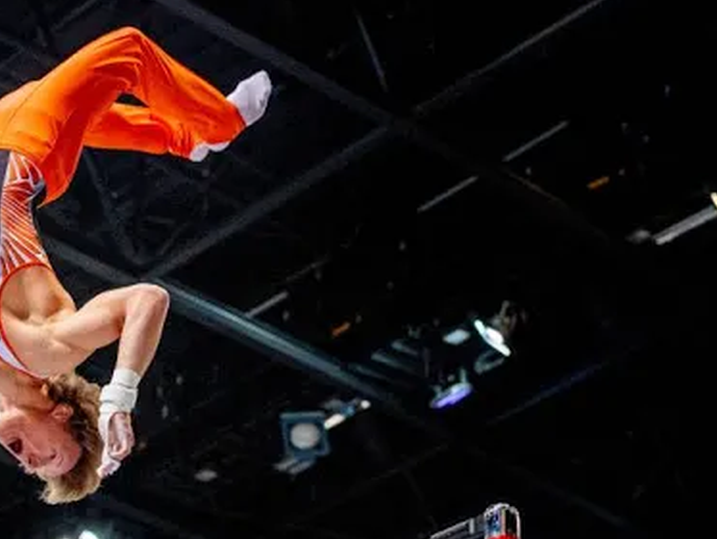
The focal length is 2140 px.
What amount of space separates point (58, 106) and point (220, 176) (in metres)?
4.37

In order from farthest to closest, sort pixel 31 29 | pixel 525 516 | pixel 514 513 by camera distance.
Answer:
pixel 525 516 > pixel 31 29 > pixel 514 513

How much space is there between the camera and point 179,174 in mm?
11092

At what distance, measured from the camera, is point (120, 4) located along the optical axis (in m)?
10.3

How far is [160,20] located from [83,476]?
4039 millimetres

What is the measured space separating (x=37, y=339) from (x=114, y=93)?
3.42 ft

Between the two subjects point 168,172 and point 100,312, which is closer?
point 100,312

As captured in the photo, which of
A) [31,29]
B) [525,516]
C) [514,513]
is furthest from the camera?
[525,516]

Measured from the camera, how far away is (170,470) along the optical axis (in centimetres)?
1272

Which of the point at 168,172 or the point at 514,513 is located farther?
the point at 168,172

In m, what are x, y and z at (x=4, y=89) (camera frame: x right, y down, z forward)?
(-1.72, -0.88, 10.40)

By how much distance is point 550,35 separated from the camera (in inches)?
393

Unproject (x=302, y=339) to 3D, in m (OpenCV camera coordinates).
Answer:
(-0.30, 0.38, 11.53)

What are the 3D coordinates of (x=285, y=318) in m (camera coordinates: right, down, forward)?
(-0.40, 0.27, 11.65)

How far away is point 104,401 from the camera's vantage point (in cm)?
631

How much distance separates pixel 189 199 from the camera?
11451mm

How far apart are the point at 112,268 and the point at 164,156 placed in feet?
2.11

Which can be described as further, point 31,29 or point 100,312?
point 31,29

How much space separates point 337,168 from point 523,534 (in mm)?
3761

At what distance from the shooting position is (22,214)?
22.1 ft

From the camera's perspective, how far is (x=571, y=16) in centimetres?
991

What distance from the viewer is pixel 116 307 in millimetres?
6506

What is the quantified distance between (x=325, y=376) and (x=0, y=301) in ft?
17.3
